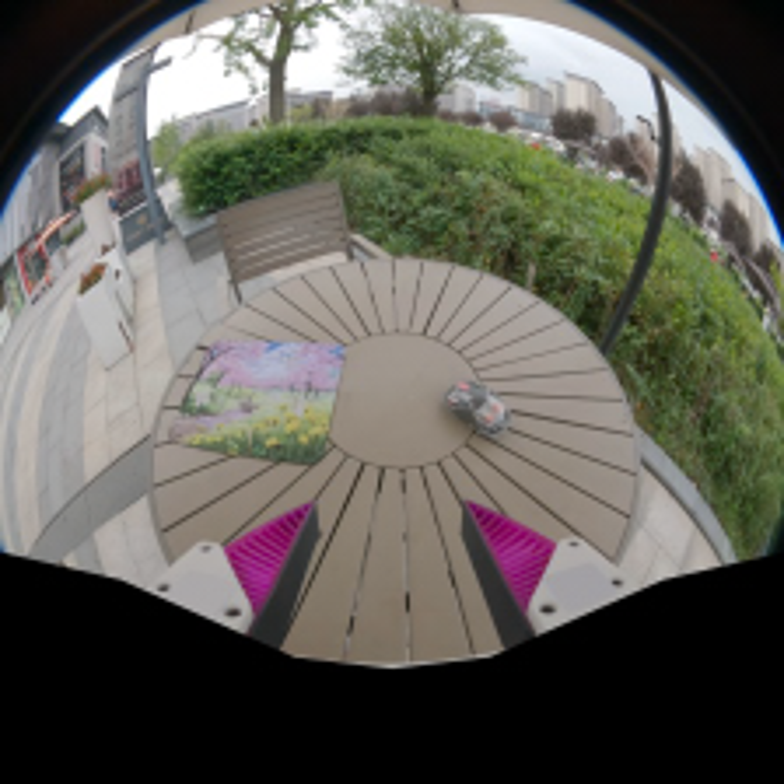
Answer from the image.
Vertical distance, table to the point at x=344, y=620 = 0.0 centimetres
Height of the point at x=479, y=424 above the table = 1.6 centimetres
